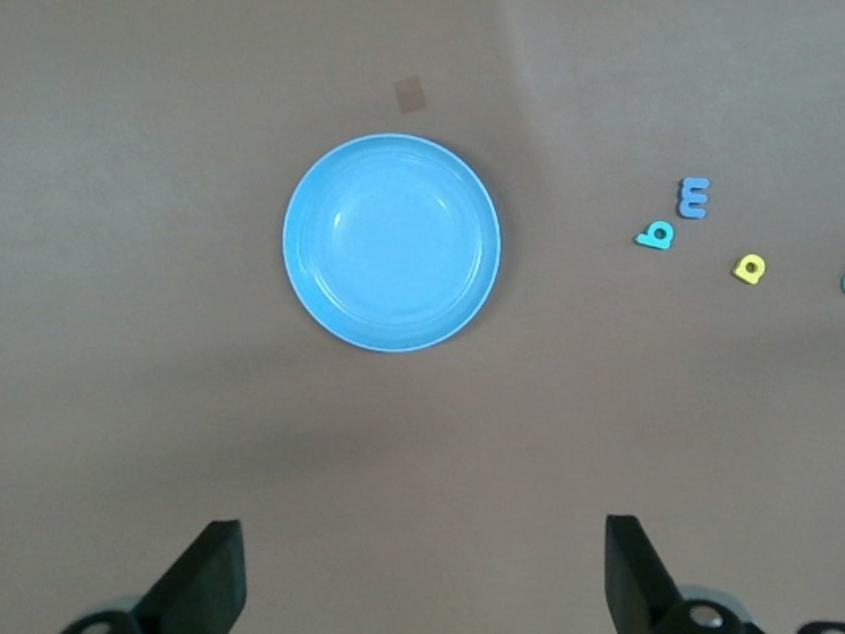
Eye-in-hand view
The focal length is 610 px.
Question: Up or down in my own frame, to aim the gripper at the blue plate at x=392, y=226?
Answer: To aim directly at the blue plate at x=392, y=226, the end effector must shift, in its own frame, up.

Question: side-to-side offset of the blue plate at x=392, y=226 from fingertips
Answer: For the fingers to line up with the blue plate, the hand should shift 5.9 cm left.

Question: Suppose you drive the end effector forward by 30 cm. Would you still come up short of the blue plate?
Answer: yes

